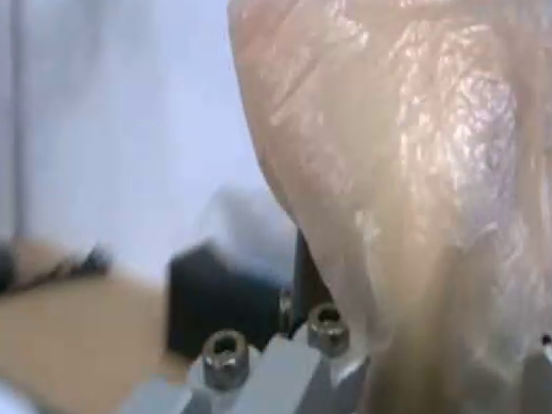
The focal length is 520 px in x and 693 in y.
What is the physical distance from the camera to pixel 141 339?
706mm

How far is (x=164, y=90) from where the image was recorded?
0.79 m

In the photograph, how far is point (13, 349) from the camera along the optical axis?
0.66m

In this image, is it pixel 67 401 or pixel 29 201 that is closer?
pixel 67 401

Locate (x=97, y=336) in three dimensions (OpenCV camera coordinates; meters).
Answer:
(-0.228, 0.126, 0.702)

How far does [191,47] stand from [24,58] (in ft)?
1.17

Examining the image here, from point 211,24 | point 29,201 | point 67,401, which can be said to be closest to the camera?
point 67,401

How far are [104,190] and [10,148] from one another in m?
0.18

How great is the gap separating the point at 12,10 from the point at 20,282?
0.34 meters

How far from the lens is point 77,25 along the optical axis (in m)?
0.86

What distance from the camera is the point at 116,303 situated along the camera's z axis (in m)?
0.79

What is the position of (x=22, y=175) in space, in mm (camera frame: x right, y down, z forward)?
(-445, -42, 978)

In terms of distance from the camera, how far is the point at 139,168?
0.84m

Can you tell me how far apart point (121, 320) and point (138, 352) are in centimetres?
8.0

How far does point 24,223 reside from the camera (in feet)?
3.25

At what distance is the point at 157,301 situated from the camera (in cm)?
80.8

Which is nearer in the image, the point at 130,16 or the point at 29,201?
the point at 130,16
